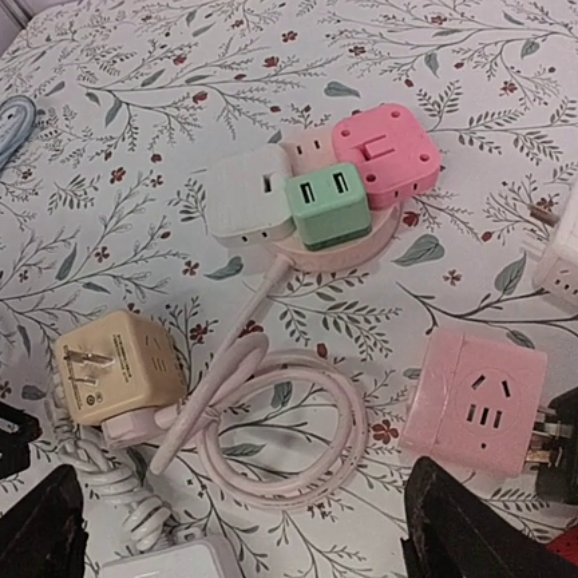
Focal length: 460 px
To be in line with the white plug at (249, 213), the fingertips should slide 0.7 centimeters right.
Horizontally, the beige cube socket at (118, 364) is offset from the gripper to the left.
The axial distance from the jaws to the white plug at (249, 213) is 19.6 centimeters.
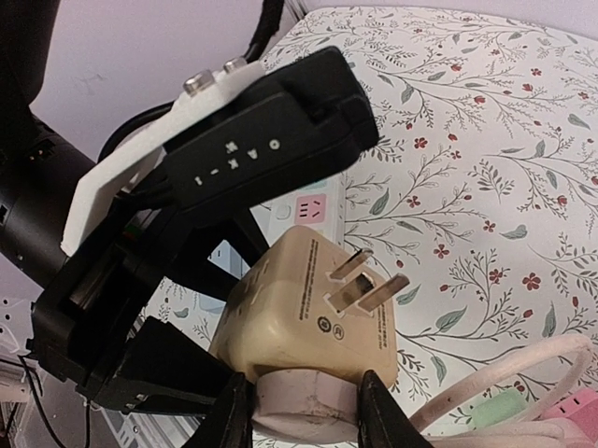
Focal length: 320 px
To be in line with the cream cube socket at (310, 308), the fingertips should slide 0.2 centimeters right.
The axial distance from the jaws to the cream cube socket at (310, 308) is 1.4 centimeters.
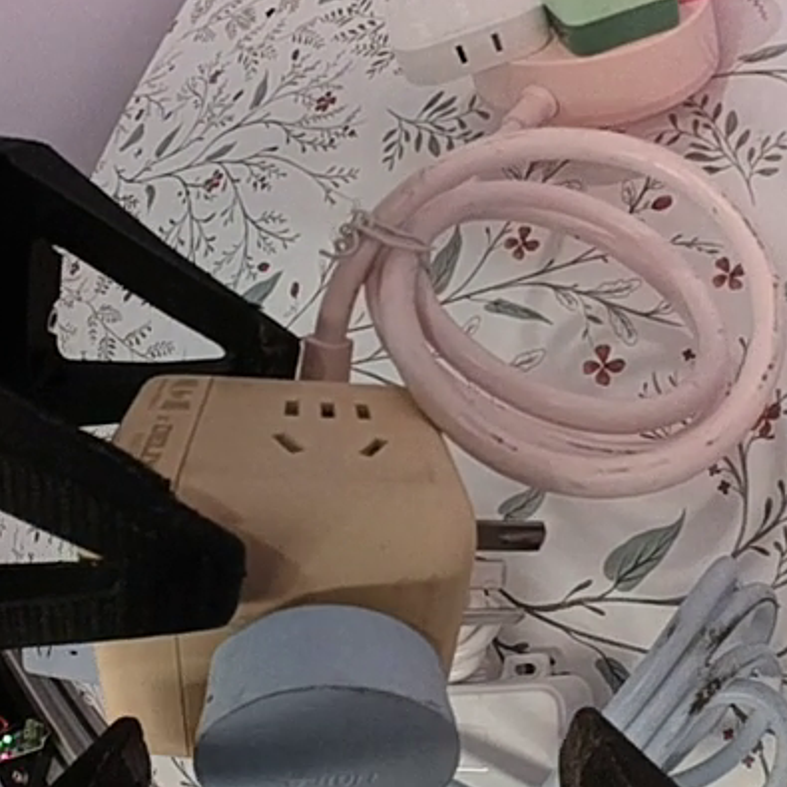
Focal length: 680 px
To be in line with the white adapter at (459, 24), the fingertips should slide 3.7 centimeters right.
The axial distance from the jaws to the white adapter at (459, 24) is 16.7 centimeters.
